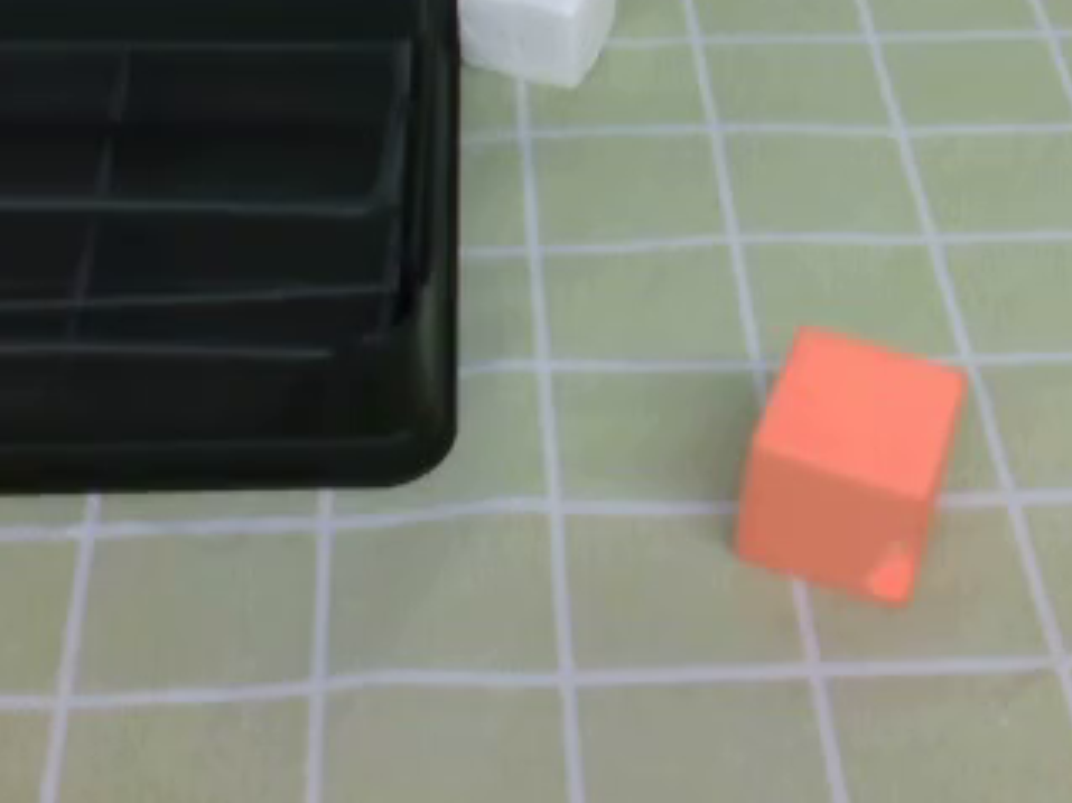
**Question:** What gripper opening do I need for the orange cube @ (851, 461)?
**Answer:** 3.6 cm.

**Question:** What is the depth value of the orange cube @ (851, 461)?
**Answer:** 38.6 cm.

